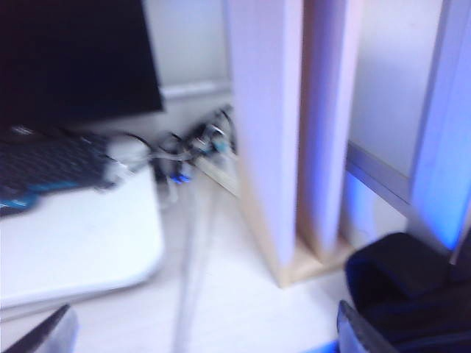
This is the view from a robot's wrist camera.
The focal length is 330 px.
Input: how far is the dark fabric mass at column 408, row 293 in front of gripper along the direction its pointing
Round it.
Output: 15 cm
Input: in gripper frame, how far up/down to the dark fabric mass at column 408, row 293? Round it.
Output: down 17 cm
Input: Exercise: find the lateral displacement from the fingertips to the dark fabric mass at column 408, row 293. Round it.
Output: right 16 cm
